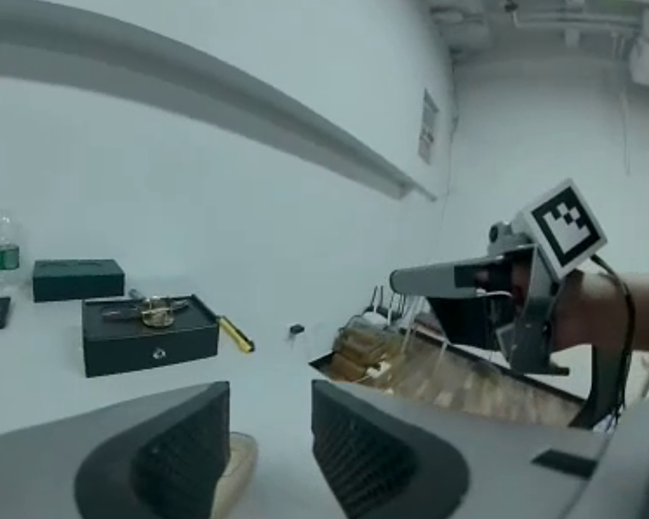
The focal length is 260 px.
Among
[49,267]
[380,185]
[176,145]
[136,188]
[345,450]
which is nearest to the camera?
[345,450]

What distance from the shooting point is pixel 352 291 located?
1937mm

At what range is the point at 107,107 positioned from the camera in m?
0.52

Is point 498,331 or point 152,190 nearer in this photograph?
point 498,331

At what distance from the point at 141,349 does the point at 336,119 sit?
45.22 inches

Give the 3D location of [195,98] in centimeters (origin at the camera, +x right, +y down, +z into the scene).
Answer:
(-41.6, -55.1, 73.0)

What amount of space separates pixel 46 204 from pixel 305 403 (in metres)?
0.82

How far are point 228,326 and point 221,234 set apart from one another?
0.48 metres

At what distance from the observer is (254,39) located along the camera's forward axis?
0.69m

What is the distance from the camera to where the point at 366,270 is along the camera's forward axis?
6.639 ft

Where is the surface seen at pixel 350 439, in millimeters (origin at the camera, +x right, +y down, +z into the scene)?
(12, 66, 87)

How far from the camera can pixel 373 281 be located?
216.8cm

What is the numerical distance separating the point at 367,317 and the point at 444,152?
1809 mm

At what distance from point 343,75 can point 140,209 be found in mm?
1054

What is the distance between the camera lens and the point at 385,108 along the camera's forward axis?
144.5 centimetres

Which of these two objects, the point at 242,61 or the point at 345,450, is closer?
the point at 345,450

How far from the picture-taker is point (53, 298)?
17.06 inches

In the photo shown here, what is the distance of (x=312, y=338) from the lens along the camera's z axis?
1684 millimetres

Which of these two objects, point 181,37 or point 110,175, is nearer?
point 181,37

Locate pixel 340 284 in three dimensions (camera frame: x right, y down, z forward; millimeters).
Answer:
(107, 169, 1773)

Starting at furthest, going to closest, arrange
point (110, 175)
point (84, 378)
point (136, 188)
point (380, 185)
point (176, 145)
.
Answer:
point (380, 185), point (176, 145), point (136, 188), point (110, 175), point (84, 378)

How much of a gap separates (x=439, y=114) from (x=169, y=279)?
261.0cm

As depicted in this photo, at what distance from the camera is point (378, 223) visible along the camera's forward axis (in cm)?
199.2
